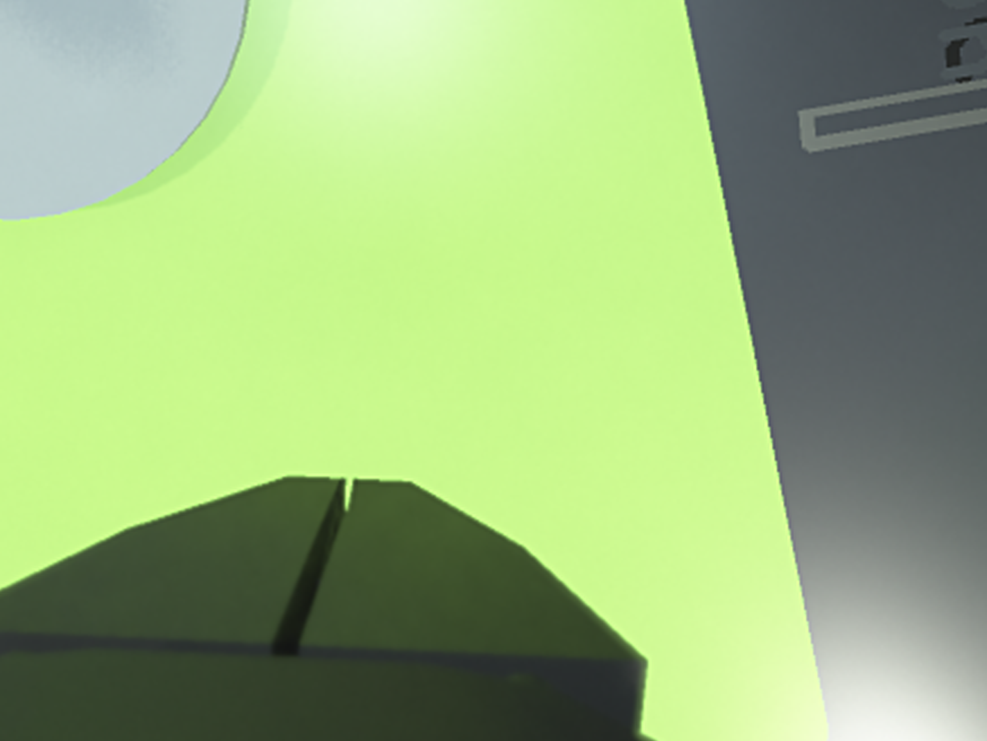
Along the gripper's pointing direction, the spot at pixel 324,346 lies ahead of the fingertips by 5.6 cm.
